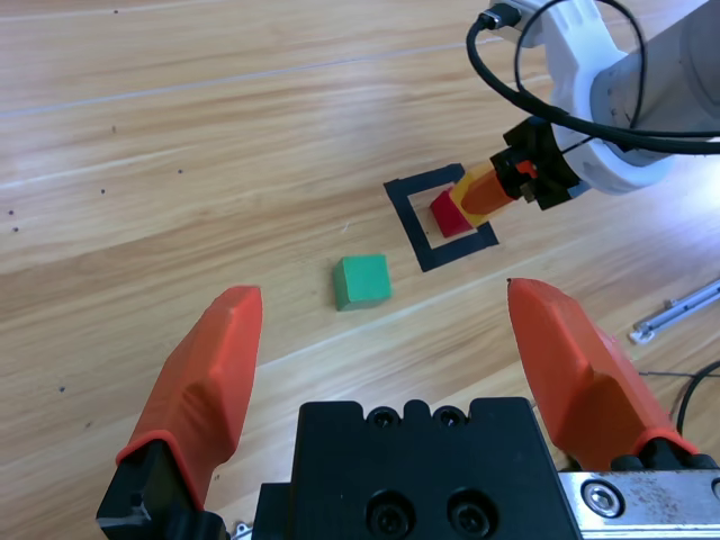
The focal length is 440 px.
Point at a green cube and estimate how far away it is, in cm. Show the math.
Pixel: (362, 282)
Opposite edges: (332, 285), (390, 278)
Size in pixels = sqrt((390 - 332)**2 + (285 - 278)**2) = 58 px
Physical size ~ 5.5 cm
Distance = focal length * physical size / size in pixels = 440 * 5.5 / 58 = 41.7 cm
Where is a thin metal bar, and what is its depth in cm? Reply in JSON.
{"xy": [674, 313], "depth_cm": 51.0}
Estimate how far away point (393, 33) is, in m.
0.53
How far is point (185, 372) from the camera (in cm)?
9.5
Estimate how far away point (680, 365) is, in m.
0.51
